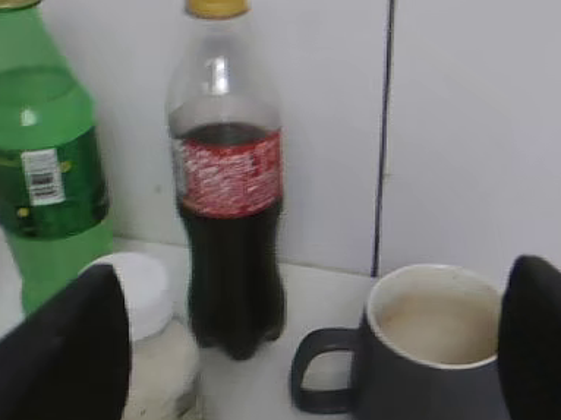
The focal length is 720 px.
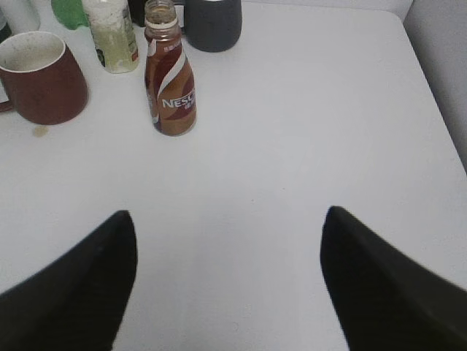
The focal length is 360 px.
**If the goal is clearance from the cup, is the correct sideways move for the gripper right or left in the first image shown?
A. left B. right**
A

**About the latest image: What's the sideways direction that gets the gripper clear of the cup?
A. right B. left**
A

